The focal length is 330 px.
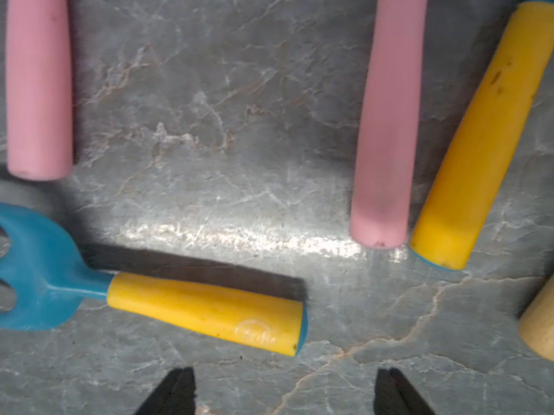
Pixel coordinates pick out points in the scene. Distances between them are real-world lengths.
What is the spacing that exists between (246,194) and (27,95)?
4.04 inches

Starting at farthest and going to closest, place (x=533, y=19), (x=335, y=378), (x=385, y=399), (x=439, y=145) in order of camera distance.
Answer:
(x=335, y=378), (x=439, y=145), (x=533, y=19), (x=385, y=399)

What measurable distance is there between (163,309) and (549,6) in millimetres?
201

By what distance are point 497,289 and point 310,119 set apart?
0.418ft

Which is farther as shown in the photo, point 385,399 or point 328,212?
point 328,212

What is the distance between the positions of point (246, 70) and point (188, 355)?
0.522 ft

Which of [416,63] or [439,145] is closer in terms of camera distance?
[416,63]

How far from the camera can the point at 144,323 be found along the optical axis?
0.204 meters

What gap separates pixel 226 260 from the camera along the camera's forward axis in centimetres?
18.4

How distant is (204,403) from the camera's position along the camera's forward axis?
219 mm

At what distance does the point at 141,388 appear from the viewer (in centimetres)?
22.1

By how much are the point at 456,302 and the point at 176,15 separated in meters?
0.192

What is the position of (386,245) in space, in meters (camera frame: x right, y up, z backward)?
(0.048, -0.015, -0.145)

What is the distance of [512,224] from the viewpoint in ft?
0.531

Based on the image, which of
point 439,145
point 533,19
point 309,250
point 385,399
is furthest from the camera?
point 309,250

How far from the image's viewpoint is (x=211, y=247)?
7.17 inches

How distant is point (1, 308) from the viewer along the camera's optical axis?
0.211 metres

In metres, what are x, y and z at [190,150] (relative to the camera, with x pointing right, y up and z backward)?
(-0.043, 0.027, -0.166)

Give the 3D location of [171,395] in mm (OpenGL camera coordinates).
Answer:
(-25, -41, -80)

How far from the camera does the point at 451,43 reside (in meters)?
0.140

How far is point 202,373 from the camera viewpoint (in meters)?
0.211

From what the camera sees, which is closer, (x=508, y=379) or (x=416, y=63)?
(x=416, y=63)

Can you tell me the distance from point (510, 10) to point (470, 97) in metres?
0.034
